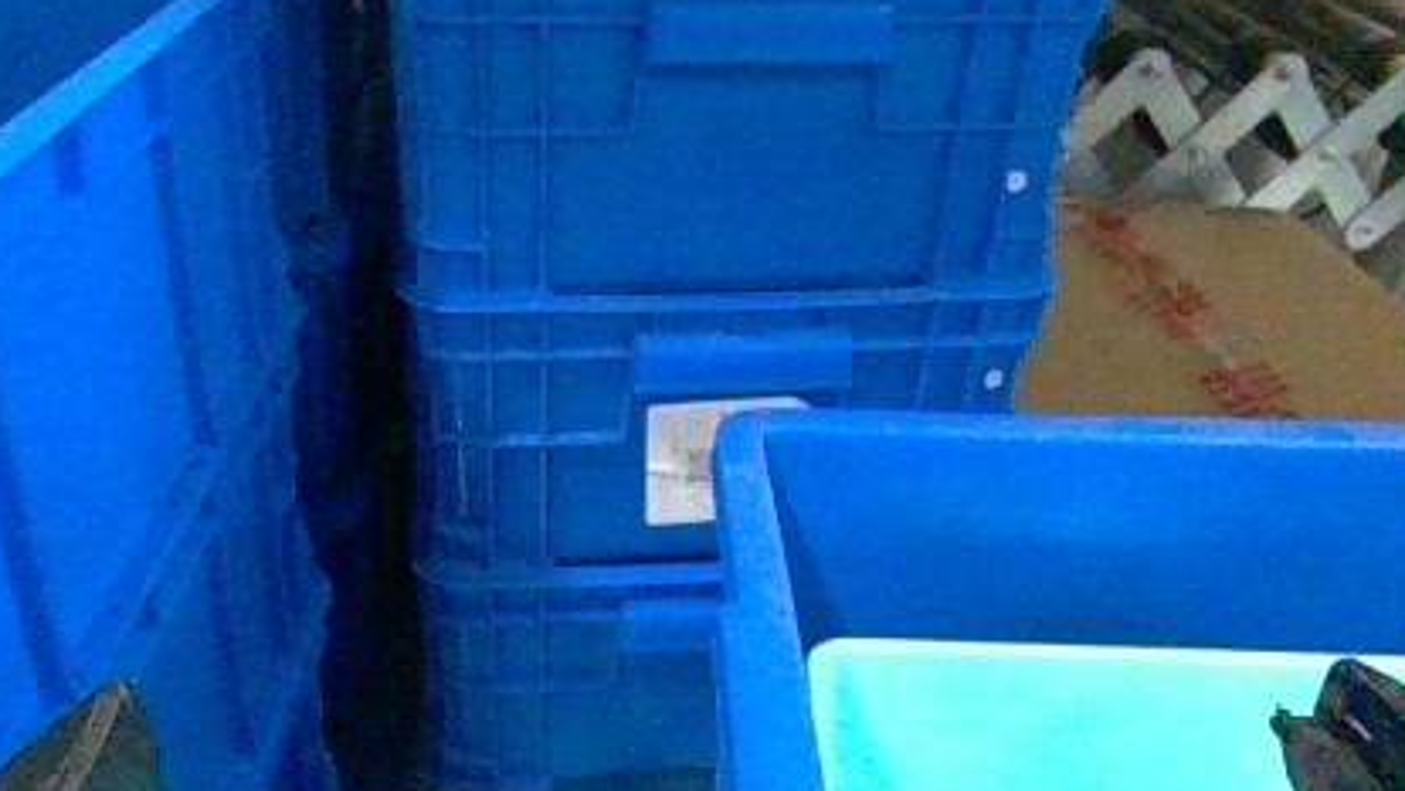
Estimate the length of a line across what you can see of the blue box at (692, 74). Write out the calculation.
Real size ~ 30.0 cm
Endpoints: (395, 61), (1073, 91)
Size in pixels = sqrt((1073 - 395)**2 + (91 - 61)**2) = 679 px
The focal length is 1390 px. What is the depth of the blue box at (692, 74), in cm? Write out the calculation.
Depth = focal length * real size / size in pixels = 1390 * 30.0 / 679 = 61.4 cm
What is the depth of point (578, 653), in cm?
74.6
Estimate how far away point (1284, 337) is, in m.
0.925
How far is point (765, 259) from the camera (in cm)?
63.5
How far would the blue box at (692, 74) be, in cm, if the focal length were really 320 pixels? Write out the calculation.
Depth = focal length * real size / size in pixels = 320 * 30.0 / 679 = 14.1 cm
